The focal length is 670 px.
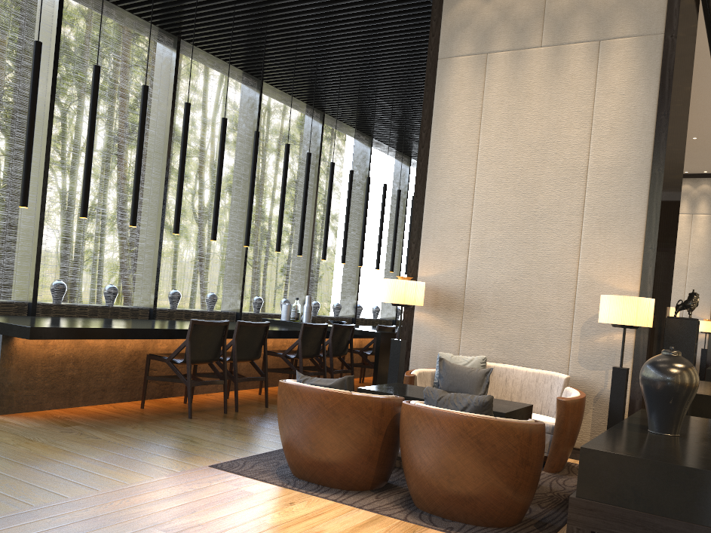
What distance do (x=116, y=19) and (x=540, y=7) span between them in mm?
4565

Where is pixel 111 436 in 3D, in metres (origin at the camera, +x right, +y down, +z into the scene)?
(-1.70, 1.19, 4.63)

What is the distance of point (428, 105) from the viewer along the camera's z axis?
6240 millimetres

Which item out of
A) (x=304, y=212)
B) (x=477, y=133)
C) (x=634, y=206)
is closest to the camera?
(x=634, y=206)

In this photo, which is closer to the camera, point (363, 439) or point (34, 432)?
point (363, 439)

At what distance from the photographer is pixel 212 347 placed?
583 cm

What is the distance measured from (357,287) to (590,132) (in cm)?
659

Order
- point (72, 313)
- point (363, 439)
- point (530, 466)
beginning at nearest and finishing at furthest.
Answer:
point (530, 466)
point (363, 439)
point (72, 313)

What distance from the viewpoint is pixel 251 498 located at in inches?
139

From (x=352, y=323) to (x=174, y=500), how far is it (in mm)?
8267

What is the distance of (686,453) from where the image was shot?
3158 mm

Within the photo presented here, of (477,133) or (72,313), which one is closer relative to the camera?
(477,133)

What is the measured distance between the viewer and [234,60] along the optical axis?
8.49 meters

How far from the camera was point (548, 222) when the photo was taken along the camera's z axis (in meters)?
5.56

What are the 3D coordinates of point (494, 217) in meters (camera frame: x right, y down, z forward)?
(1.21, -0.42, 5.81)

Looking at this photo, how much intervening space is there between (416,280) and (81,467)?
333 centimetres

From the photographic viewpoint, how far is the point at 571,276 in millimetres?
5415

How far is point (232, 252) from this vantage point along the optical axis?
8.95m

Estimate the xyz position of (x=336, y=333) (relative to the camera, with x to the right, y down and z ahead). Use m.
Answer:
(-0.21, 0.76, 7.48)

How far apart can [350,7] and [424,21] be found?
2.44ft

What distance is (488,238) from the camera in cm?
582

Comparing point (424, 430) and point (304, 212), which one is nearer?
point (424, 430)

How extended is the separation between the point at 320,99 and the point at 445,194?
431cm
